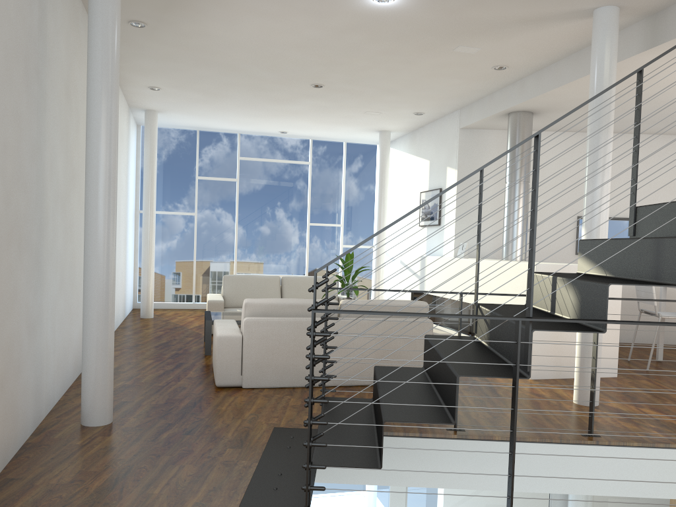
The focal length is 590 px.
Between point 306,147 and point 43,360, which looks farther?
point 306,147

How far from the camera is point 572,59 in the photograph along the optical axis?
434 centimetres

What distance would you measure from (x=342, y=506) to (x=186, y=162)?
5.19 meters

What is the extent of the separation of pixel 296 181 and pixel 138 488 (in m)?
6.42

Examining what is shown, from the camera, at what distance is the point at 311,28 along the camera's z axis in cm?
400

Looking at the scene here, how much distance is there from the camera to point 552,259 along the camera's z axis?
6191mm

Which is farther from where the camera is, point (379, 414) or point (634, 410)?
point (634, 410)

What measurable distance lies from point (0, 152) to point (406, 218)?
5794mm

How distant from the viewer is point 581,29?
3856 mm

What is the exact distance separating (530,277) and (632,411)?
2.02 m

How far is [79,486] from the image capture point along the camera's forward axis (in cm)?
217

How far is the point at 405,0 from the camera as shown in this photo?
3508 mm

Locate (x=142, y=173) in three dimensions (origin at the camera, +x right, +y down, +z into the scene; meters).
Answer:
(-2.58, -1.26, 7.72)

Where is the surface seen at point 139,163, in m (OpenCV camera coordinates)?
(-2.60, -1.38, 7.66)

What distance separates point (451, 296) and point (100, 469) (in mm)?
3843

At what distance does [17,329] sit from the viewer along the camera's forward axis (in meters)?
2.45

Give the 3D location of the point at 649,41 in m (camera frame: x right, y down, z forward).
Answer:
(1.92, -1.40, 3.60)

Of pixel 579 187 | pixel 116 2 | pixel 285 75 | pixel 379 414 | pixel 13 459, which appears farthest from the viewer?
pixel 579 187

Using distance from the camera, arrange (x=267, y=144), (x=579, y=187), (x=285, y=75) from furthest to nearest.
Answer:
(x=267, y=144) → (x=579, y=187) → (x=285, y=75)

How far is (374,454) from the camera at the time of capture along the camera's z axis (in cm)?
215

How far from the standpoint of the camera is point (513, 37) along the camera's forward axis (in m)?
4.05

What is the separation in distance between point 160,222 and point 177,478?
5980mm

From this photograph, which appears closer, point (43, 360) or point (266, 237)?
point (43, 360)
